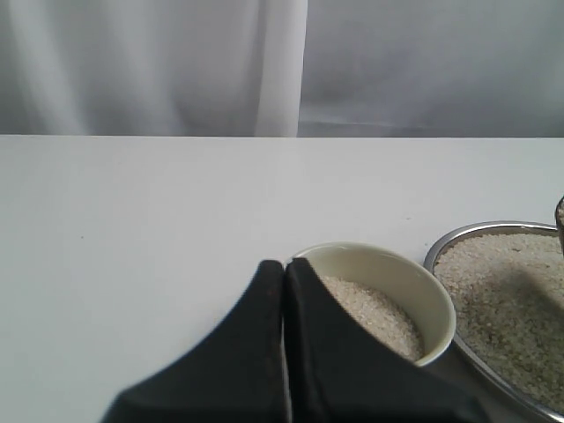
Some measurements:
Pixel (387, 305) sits 35 cm from the camera.
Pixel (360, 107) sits 74 cm from the camera.
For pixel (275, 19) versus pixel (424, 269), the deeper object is pixel (275, 19).
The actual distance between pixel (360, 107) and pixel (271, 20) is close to 22 cm.
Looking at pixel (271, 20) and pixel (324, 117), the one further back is pixel (324, 117).
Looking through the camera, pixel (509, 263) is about 40 cm away.
